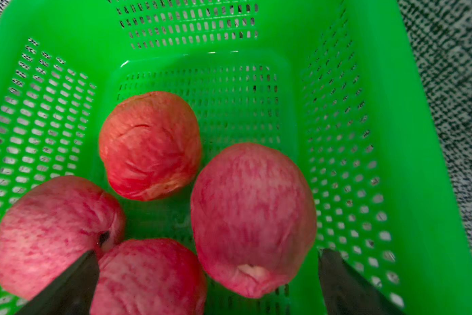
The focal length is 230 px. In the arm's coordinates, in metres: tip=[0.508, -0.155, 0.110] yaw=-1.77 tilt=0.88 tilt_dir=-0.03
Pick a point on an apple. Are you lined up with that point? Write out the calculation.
Apple: at (251, 217)
Where the gripper would land if it went straight down: (218, 260)
Offset right in the picture ≈ 0.017 m
Offset up in the picture ≈ 0.020 m
Picture right, in the arm's axes = (cos(yaw), sin(yaw)) = (cos(-1.77), sin(-1.77)) = (-0.198, -0.980)
Picture up, in the arm's axes = (-sin(yaw), cos(yaw)) = (0.980, -0.198)
Move = offset right × picture right + offset up × picture up = 0.017 × (-0.198, -0.980) + 0.020 × (0.980, -0.198) = (0.016, -0.021) m
New position = tip + move = (0.508, -0.155) + (0.016, -0.021) = (0.524, -0.176) m
Length of the move = √(0.016² + (-0.021)²) = 0.026 m
Lined up (within 0.02 m)? 0.026 ≥ 0.02, so no
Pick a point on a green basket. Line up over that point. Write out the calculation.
Green basket: at (173, 1)
Where the gripper would land if it went straight down: (218, 260)
Offset right in the picture ≈ -0.039 m
Offset up in the picture ≈ 0.188 m
Picture right, in the arm's axes = (cos(yaw), sin(yaw)) = (cos(-1.77), sin(-1.77)) = (-0.198, -0.980)
Picture up, in the arm's axes = (-sin(yaw), cos(yaw)) = (0.980, -0.198)
Move = offset right × picture right + offset up × picture up = -0.039 × (-0.198, -0.980) + 0.188 × (0.980, -0.198) = (0.192, 0.001) m
New position = tip + move = (0.508, -0.155) + (0.192, 0.001) = (0.700, -0.154) m
Length of the move = √(0.192² + 0.001²) = 0.192 m
Lined up before the move (within 0.02 m)? 0.192 ≥ 0.02, so no
